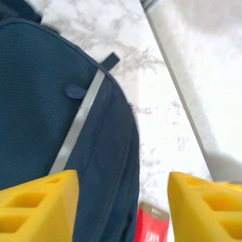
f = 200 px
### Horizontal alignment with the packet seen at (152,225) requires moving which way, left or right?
Right

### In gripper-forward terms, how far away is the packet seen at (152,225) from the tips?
About 14.5 cm

